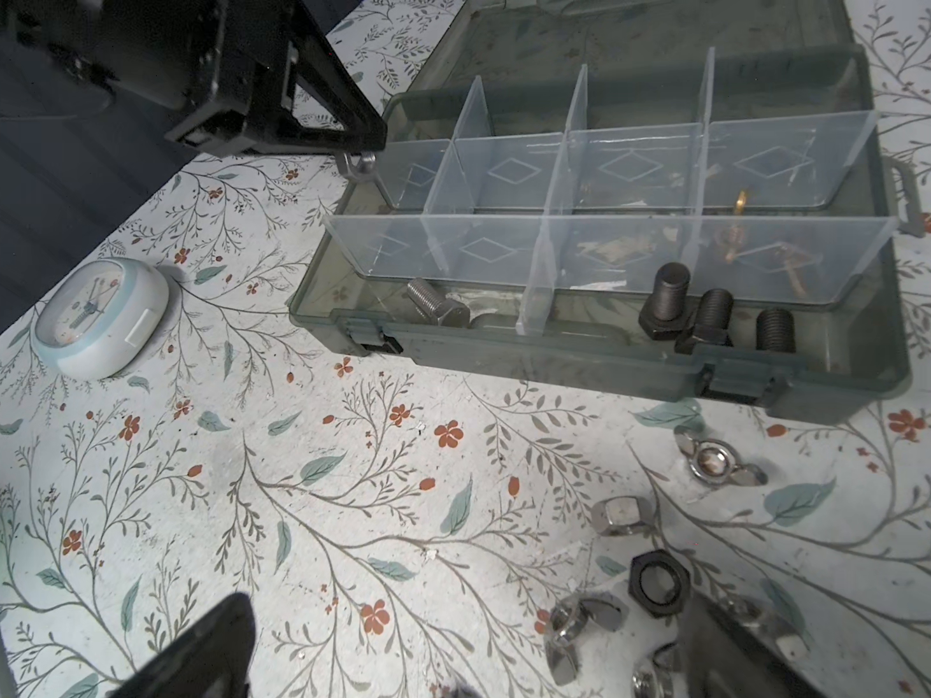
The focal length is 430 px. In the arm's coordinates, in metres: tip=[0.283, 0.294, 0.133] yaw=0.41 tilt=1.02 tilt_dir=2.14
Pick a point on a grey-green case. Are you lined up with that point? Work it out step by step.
Grey-green case: pixel (539, 361)
Where the gripper would land if lowered vertically: (538, 636)
Gap right in the picture ≈ 0.013 m
Gap up in the picture ≈ 0.116 m
Picture right, in the arm's axes = (cos(yaw), sin(yaw)) = (cos(0.41), sin(0.41)) = (0.917, 0.399)
Picture up, in the arm's axes = (-sin(yaw), cos(yaw)) = (-0.399, 0.917)
Move = gap right × picture right + gap up × picture up = 0.013 × (0.917, 0.399) + 0.116 × (-0.399, 0.917) = (-0.034, 0.112) m
Goal = tip + move = (0.283, 0.294) + (-0.034, 0.112) = (0.249, 0.406) m
Distance to move = √((-0.034)² + 0.112²) = 0.117 m
Lined up (within 0.02 m)? 0.117 ≥ 0.02, so no
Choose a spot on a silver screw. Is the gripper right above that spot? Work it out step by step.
Silver screw: pixel (433, 304)
Where the gripper would land if lowered vertically: (538, 636)
Gap right in the picture ≈ -0.049 m
Gap up in the picture ≈ 0.170 m
Picture right, in the arm's axes = (cos(yaw), sin(yaw)) = (cos(0.41), sin(0.41)) = (0.917, 0.399)
Picture up, in the arm's axes = (-sin(yaw), cos(yaw)) = (-0.399, 0.917)
Move = gap right × picture right + gap up × picture up = -0.049 × (0.917, 0.399) + 0.170 × (-0.399, 0.917) = (-0.113, 0.136) m
Goal = tip + move = (0.283, 0.294) + (-0.113, 0.136) = (0.170, 0.430) m
Distance to move = √((-0.113)² + 0.136²) = 0.177 m
Lined up (within 0.02 m)? 0.177 ≥ 0.02, so no
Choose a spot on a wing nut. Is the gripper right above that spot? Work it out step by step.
Wing nut: pixel (714, 460)
Where the gripper would land if lowered vertically: (538, 636)
Gap right in the picture ≈ 0.090 m
Gap up in the picture ≈ 0.069 m
Picture right, in the arm's axes = (cos(yaw), sin(yaw)) = (cos(0.41), sin(0.41)) = (0.917, 0.399)
Picture up, in the arm's axes = (-sin(yaw), cos(yaw)) = (-0.399, 0.917)
Move = gap right × picture right + gap up × picture up = 0.090 × (0.917, 0.399) + 0.069 × (-0.399, 0.917) = (0.055, 0.099) m
Goal = tip + move = (0.283, 0.294) + (0.055, 0.099) = (0.338, 0.393) m
Distance to move = √(0.055² + 0.099²) = 0.113 m
Lined up (within 0.02 m)? 0.113 ≥ 0.02, so no
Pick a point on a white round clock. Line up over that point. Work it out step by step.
White round clock: pixel (99, 316)
Where the gripper would land if lowered vertically: (538, 636)
Gap right in the picture ≈ -0.320 m
Gap up in the picture ≈ 0.200 m
Picture right, in the arm's axes = (cos(yaw), sin(yaw)) = (cos(0.41), sin(0.41)) = (0.917, 0.399)
Picture up, in the arm's axes = (-sin(yaw), cos(yaw)) = (-0.399, 0.917)
Move = gap right × picture right + gap up × picture up = -0.320 × (0.917, 0.399) + 0.200 × (-0.399, 0.917) = (-0.373, 0.056) m
Goal = tip + move = (0.283, 0.294) + (-0.373, 0.056) = (-0.090, 0.350) m
Distance to move = √((-0.373)² + 0.056²) = 0.377 m
Lined up before moving (within 0.02 m)? 0.377 ≥ 0.02, so no
